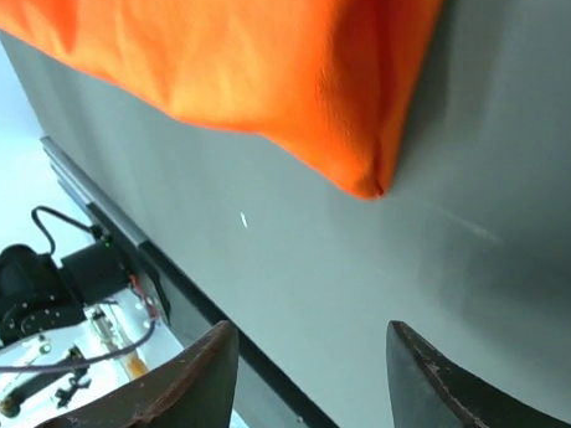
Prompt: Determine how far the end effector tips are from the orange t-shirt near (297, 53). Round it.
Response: Approx. 0.08 m.

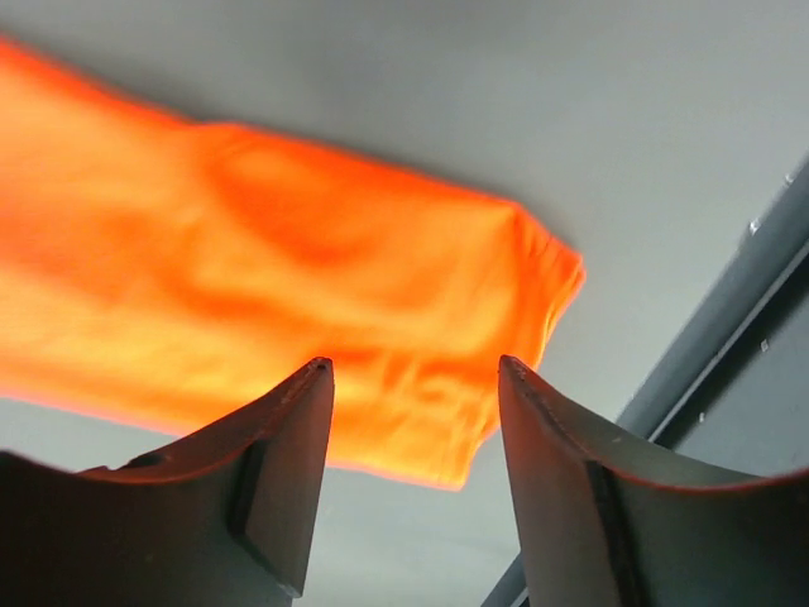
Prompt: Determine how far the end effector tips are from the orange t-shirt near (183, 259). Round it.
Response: Approx. 0.14 m.

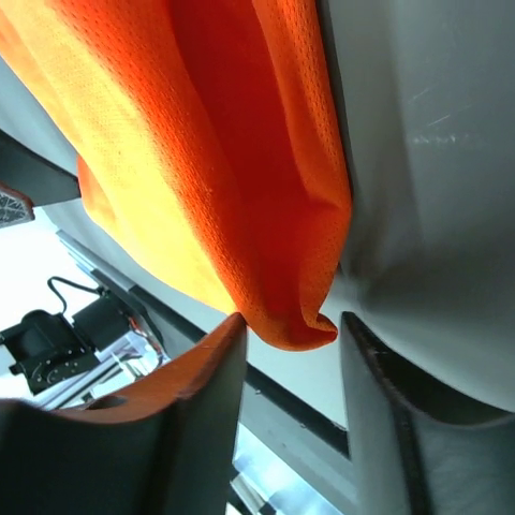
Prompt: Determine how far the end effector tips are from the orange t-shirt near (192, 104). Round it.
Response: Approx. 0.08 m.

